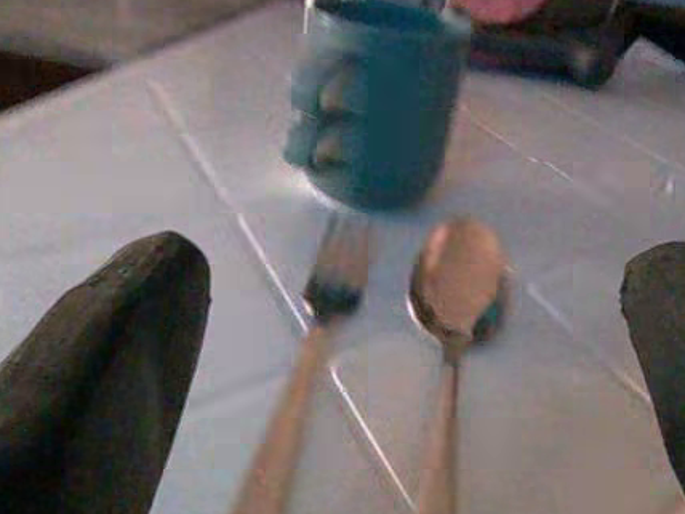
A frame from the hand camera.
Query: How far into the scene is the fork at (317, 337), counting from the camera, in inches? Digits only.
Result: 8.5
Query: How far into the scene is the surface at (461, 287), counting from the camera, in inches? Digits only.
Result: 9.3
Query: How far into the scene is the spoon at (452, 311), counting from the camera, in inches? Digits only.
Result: 9.0
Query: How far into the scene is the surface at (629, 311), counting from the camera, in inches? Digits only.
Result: 3.8
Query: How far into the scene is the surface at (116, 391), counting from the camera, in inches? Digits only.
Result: 2.7
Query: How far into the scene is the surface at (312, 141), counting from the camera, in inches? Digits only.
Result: 10.9
